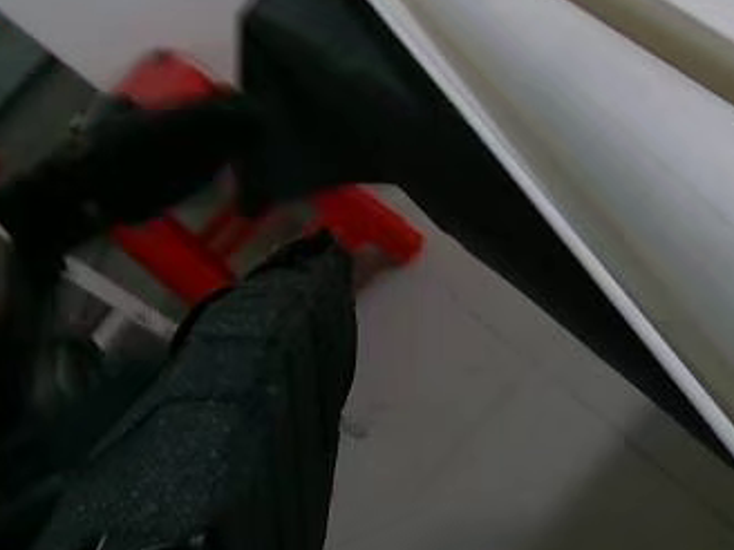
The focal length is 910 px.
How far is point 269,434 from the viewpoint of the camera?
0.074 metres

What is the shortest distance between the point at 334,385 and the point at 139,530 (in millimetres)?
34

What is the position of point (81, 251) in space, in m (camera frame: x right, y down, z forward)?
(-0.078, -0.007, 0.262)

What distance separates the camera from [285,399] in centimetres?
7.8

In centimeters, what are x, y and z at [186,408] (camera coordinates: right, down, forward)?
(-1.4, 1.0, 7.4)

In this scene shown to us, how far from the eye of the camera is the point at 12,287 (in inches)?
9.58

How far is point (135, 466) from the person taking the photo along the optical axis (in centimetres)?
7.0

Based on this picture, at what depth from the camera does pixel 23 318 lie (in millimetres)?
236

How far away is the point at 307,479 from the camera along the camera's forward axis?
8.5 cm

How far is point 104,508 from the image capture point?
68mm

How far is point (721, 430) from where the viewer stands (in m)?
0.116

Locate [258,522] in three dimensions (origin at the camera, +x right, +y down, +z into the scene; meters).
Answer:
(-0.008, 0.018, 0.071)

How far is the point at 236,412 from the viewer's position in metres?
0.073
